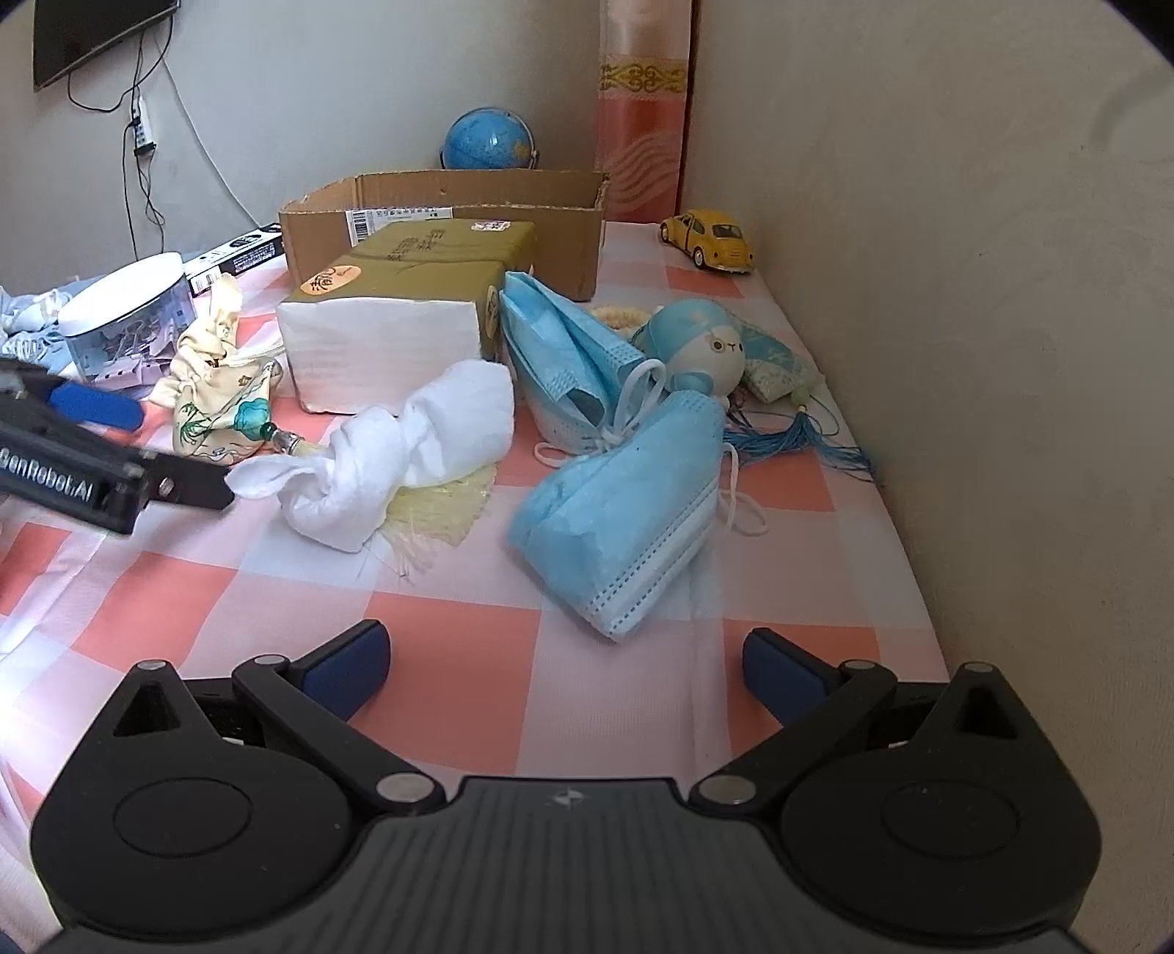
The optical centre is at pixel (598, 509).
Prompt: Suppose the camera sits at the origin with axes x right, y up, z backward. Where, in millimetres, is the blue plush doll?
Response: (54, 73, -227)

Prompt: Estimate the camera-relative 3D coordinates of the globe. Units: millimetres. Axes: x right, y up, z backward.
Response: (-175, 761, -942)

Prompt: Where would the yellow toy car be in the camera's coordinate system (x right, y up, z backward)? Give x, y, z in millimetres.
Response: (112, 221, -404)

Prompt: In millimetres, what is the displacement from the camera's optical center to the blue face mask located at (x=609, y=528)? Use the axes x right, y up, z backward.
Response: (11, -7, -154)

